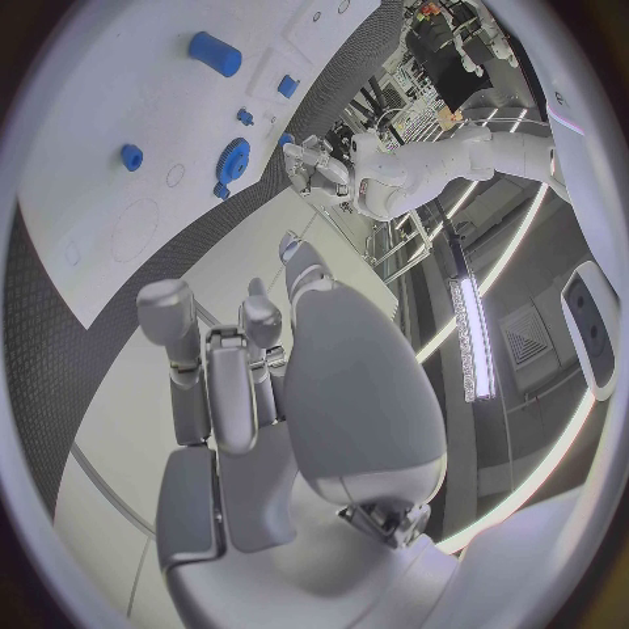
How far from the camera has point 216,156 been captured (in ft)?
0.59

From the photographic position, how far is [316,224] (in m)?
1.09

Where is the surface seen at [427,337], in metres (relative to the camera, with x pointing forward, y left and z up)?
(1.888, -1.482, -0.236)

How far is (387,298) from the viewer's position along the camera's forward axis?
1276mm

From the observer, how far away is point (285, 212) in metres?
1.00

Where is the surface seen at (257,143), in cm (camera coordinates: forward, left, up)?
(24.1, 8.6, 23.2)

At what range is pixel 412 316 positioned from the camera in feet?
7.10

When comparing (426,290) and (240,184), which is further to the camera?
(426,290)

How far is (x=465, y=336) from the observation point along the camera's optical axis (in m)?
0.46

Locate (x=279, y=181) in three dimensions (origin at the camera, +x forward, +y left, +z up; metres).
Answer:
(0.540, 0.097, 0.364)

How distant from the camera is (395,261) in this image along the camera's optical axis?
2.44 meters

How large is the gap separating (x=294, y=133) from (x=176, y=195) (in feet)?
1.05

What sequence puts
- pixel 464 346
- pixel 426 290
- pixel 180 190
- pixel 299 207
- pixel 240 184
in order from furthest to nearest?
1. pixel 426 290
2. pixel 299 207
3. pixel 464 346
4. pixel 240 184
5. pixel 180 190

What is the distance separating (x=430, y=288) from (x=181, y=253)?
2.63 m

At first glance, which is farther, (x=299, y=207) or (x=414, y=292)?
(x=414, y=292)

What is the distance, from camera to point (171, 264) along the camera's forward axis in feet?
0.82

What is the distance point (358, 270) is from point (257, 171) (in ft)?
3.20

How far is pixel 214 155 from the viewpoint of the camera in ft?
0.57

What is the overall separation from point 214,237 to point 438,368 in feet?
7.06

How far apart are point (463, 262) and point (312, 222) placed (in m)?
0.86

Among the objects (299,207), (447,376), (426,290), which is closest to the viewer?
(299,207)

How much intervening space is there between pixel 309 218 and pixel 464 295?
91.5 centimetres

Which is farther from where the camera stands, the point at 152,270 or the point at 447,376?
the point at 447,376
